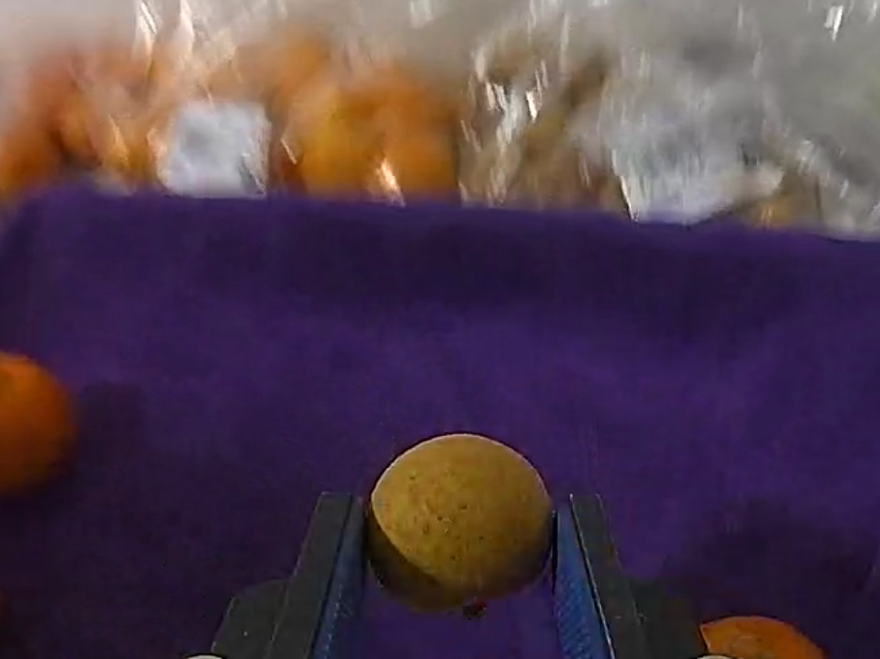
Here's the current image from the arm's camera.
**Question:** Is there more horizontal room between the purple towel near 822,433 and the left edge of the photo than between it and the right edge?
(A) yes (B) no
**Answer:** A

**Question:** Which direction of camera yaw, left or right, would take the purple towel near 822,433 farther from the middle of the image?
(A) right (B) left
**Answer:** B

